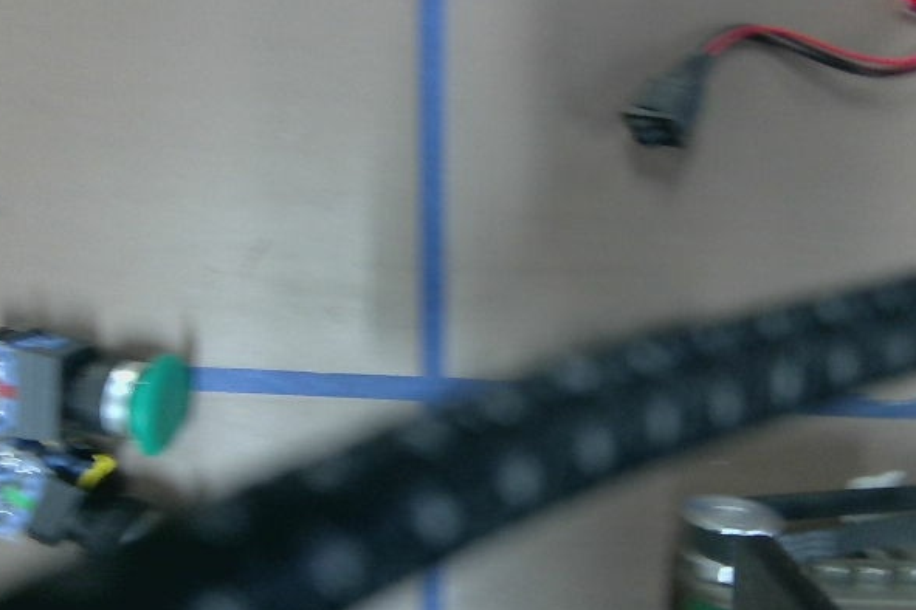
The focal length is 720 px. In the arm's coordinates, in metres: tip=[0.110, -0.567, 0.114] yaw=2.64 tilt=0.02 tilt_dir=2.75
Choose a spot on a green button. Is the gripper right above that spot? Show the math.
Green button: pixel (160, 398)
Spot straight below the gripper: (494, 485)
Gap right in the image ≈ -0.118 m
Gap up in the image ≈ 0.011 m
Image right, in the arm's axes = (cos(yaw), sin(yaw)) = (cos(2.64), sin(2.64)) = (-0.877, 0.481)
Image up, in the arm's axes = (-sin(yaw), cos(yaw)) = (-0.481, -0.877)
Move = gap right × image right + gap up × image up = -0.118 × (-0.877, 0.481) + 0.011 × (-0.481, -0.877) = (0.098, -0.066) m
New position = tip + move = (0.110, -0.567) + (0.098, -0.066) = (0.208, -0.633) m
Length of the move = √(0.098² + (-0.066)²) = 0.118 m
Lined up (within 0.02 m)? 0.118 ≥ 0.02, so no
